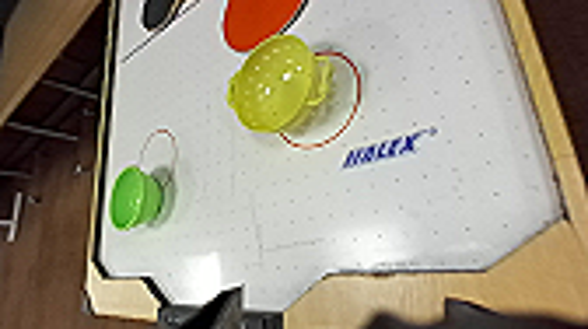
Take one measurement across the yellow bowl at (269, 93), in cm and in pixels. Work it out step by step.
Physical span ≈ 12.0 cm
Opposite edges: (241, 122), (310, 53)
Apparent span = √((310 - 241)² + (122 - 53)²) = 98 px
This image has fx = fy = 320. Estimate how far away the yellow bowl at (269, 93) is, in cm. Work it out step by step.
Distance from the camera = focal length × physical span / apparent span = 320 × 12.0 / 98 = 39.2 cm
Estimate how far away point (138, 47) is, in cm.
73.6
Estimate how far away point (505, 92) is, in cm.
26.4
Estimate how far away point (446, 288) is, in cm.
25.2
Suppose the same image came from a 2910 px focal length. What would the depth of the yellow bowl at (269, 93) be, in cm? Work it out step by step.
Distance from the camera = focal length × physical span / apparent span = 2910 × 12.0 / 98 = 356.3 cm
